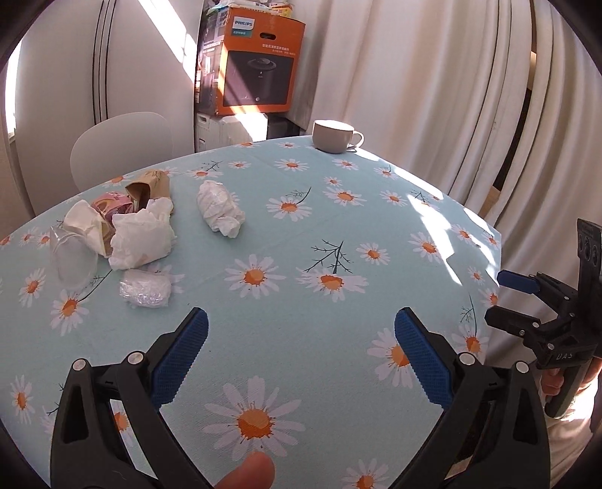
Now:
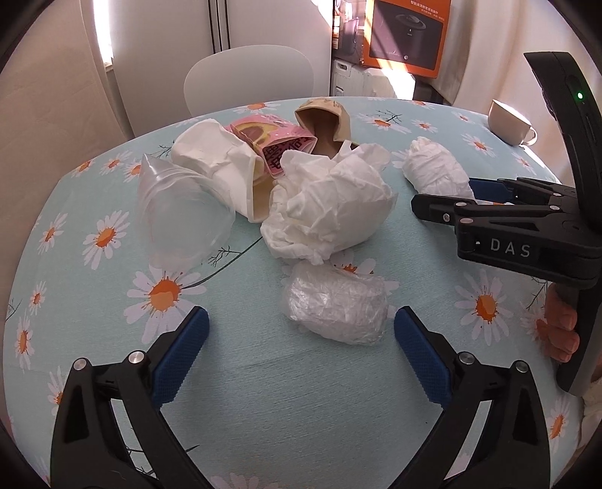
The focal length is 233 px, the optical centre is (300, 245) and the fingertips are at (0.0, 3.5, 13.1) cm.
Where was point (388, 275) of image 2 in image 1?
[179, 271]
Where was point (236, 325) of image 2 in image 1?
[105, 315]
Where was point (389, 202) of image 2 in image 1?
[162, 229]
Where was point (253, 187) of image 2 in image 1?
[104, 238]
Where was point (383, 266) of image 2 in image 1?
[177, 267]
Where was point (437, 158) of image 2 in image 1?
[207, 193]
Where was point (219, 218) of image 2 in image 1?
[91, 259]
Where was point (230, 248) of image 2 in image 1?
[99, 276]
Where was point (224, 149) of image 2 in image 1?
[90, 219]
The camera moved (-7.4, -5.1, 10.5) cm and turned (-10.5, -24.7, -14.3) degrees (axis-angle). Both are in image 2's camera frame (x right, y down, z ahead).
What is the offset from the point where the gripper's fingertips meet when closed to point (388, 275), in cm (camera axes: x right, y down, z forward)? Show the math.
In image 1: (179, 271)
Lens distortion: too large to triangulate
Depth ≈ 13.1 cm
Right of the camera ≈ 5.2 cm
Down from the camera ≈ 1.8 cm
From the fingertips = (right, down, depth) − fingertips = (5.2, 1.8, 13.1) − (0.0, 3.5, 13.1) = (5.2, -1.7, 0.0) cm
Would the fingertips close on that exact spot? no
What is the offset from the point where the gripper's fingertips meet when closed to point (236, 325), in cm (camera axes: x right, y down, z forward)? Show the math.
In image 1: (105, 315)
Lens distortion: large, but it mostly cancels out here
Corrected for the turn = (105, 315) rotated by (10.5, 24.7, 14.3) degrees = (234, 233)
Disparity in y = 233 − 325 = -92 px
Pixels from centre = 233 − 245 = -12 px
Depth = (focal length × move down − pixels from centre × move ahead) ÷ disparity = (233 × (-5.1) − (-12) × 10.5) ÷ (-92) = (-1188.3 − (-126)) ÷ (-92) = -1062.3 ÷ (-92) = 11.5 cm
Right of the camera ≈ -3.4 cm
Down from the camera ≈ 4.3 cm
From the fingertips = (right, down, depth) − fingertips = (-3.4, 4.3, 11.5) − (0.0, 3.5, 13.1) = (-3.4, 0.8, -1.6) cm
Would the fingertips close on that exact spot? maybe
